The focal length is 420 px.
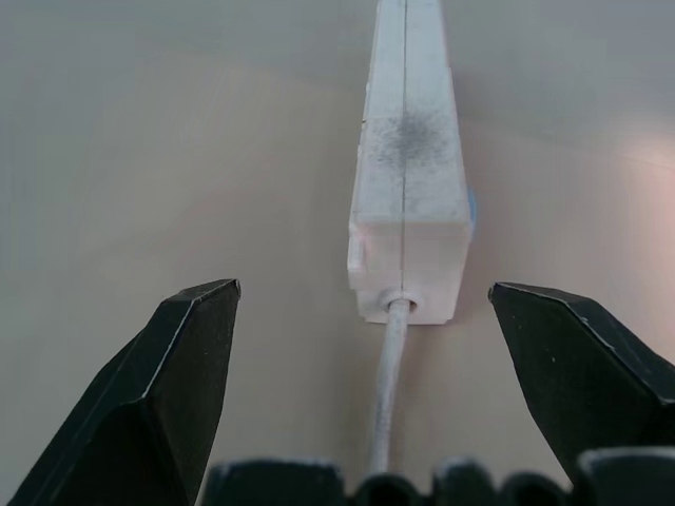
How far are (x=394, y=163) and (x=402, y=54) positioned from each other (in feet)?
0.187

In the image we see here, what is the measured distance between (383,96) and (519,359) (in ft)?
0.306

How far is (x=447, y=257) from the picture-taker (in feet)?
0.416

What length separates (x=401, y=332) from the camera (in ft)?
0.456

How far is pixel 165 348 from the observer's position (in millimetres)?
64

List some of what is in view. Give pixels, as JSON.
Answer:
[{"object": "cable", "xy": [387, 381]}]

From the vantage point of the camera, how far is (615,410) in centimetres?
6.3

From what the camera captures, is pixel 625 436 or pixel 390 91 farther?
pixel 390 91

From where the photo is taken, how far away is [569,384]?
2.86 inches

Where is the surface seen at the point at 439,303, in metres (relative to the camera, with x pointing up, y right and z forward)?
(-0.017, 0.036, 0.141)

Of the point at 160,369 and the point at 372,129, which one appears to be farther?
the point at 372,129

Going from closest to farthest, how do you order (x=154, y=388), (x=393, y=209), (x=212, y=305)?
(x=154, y=388)
(x=212, y=305)
(x=393, y=209)

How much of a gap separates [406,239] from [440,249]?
12 millimetres

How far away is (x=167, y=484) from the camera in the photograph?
0.064 metres

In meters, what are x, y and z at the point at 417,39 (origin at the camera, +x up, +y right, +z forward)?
(0.082, 0.033, 0.158)

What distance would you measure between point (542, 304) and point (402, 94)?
0.089 meters

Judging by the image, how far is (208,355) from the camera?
0.257 ft

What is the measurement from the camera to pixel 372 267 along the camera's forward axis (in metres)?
0.128
